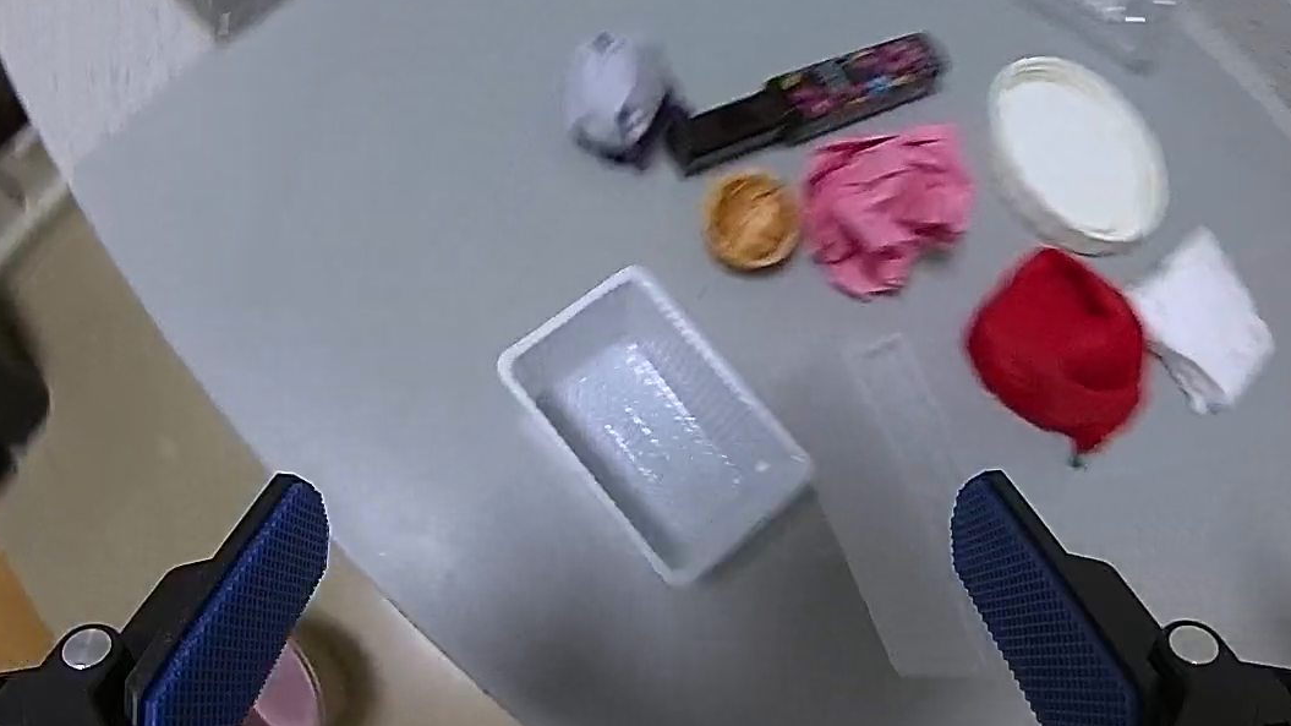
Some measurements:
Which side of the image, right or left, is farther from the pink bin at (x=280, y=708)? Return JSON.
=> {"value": "right"}
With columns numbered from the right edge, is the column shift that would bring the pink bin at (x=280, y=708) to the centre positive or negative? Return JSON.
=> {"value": "negative"}
